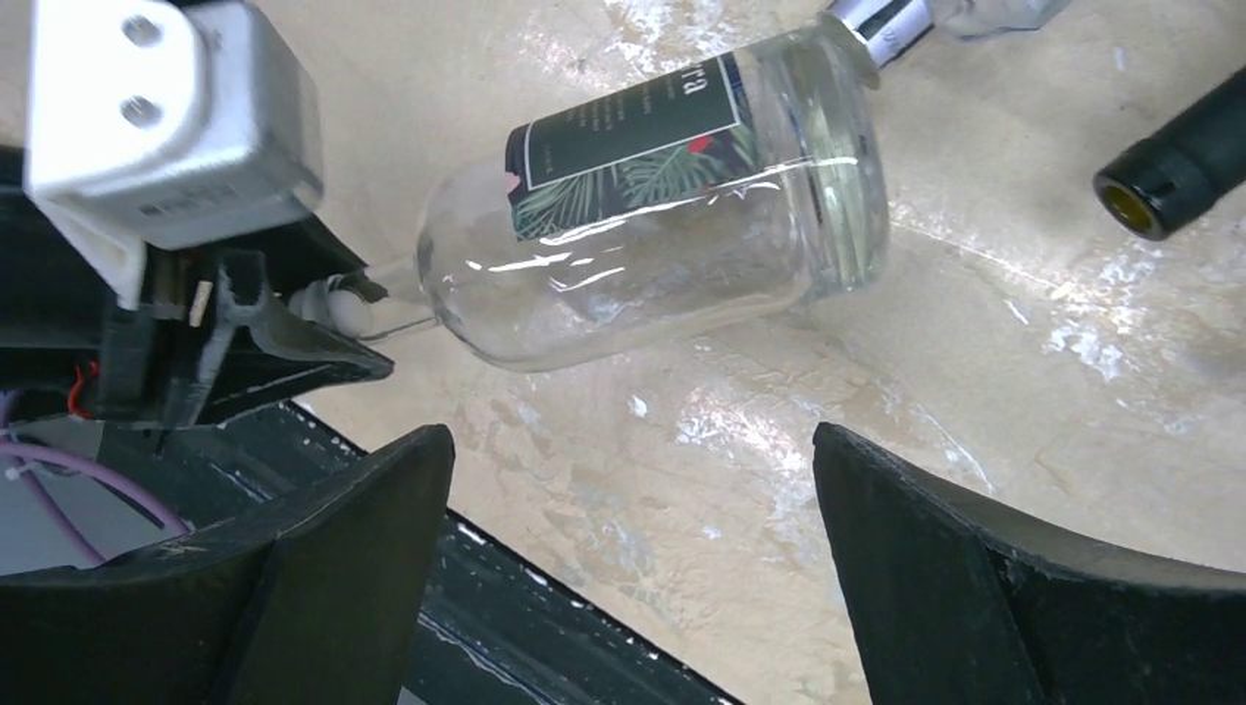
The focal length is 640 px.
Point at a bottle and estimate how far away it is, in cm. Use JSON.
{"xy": [672, 209], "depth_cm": 19.4}
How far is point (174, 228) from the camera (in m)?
0.142
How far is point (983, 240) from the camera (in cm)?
25.9
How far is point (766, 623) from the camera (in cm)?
31.1
